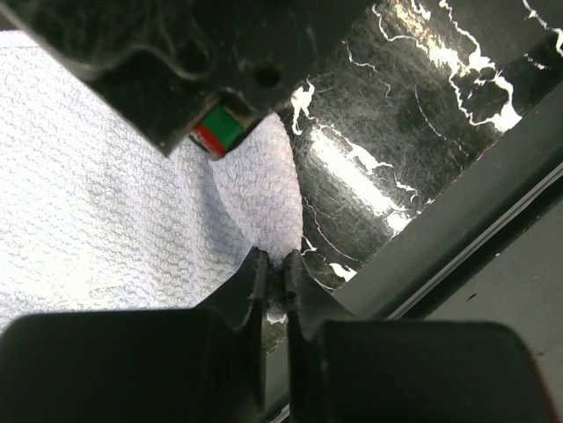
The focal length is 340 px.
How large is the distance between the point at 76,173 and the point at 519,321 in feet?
0.751

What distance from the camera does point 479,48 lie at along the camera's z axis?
0.495 ft

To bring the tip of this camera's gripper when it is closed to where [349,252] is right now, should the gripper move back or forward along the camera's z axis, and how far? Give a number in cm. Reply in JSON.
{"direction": "forward", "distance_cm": 2.1}

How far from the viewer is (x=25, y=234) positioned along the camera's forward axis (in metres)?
0.157

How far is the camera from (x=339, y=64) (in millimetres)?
151

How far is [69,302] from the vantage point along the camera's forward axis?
163 millimetres

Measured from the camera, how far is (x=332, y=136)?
15.8cm

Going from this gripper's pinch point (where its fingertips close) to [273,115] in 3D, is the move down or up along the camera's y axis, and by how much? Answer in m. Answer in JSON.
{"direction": "up", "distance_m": 0.061}

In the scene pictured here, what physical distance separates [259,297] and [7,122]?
0.138 metres

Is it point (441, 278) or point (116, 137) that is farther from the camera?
point (441, 278)

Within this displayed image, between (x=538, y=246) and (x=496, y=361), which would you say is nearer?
(x=496, y=361)

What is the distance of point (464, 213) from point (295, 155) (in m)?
0.089

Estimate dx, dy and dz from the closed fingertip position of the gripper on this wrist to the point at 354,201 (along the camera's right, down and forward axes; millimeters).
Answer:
(37, -26, 16)

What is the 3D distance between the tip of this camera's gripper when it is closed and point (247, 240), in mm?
17

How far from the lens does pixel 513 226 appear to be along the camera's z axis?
17.0 cm

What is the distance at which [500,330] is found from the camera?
0.033 meters

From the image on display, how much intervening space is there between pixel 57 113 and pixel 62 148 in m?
0.015

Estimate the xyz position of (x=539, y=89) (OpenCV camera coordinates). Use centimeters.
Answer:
(11.7, -5.7, 15.5)

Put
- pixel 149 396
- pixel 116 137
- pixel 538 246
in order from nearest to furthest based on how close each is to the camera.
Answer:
pixel 149 396 < pixel 116 137 < pixel 538 246

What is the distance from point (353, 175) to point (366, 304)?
0.068 metres

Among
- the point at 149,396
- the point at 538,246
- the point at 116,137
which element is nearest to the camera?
the point at 149,396

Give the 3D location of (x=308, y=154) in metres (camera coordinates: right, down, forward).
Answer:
(0.012, -0.028, 0.160)

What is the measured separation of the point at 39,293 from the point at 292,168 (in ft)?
0.439

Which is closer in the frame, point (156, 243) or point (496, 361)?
point (496, 361)

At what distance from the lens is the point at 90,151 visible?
15.0 cm

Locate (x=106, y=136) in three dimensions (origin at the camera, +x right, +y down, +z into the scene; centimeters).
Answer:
(-7.7, -3.4, 14.9)

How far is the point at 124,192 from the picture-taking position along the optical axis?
0.503ft
